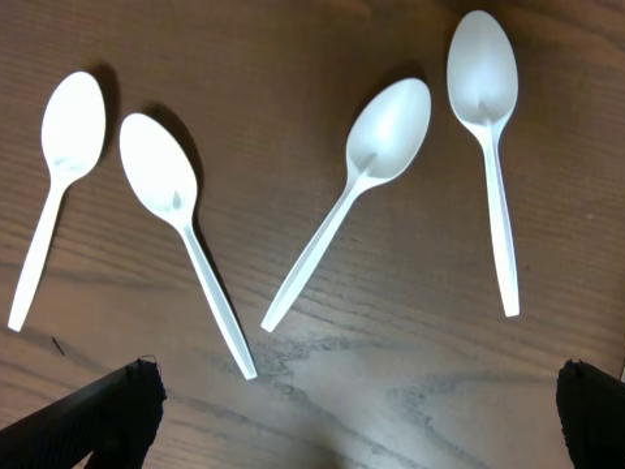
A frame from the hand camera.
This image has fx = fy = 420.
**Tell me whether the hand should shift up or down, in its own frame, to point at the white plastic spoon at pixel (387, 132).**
Up.

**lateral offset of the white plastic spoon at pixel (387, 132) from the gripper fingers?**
0.018 meters right.

